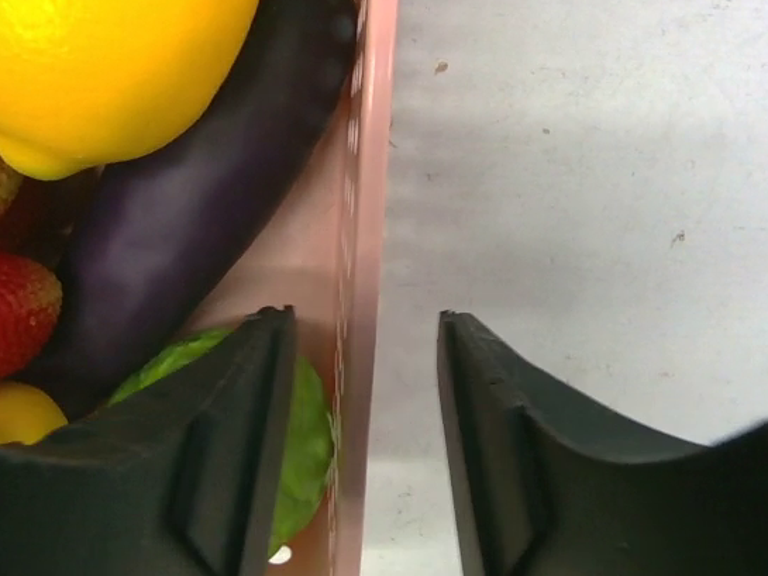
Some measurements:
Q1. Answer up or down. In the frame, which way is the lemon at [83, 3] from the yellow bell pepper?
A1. up

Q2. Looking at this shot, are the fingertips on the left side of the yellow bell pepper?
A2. nope

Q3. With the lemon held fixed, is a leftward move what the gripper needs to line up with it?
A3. yep

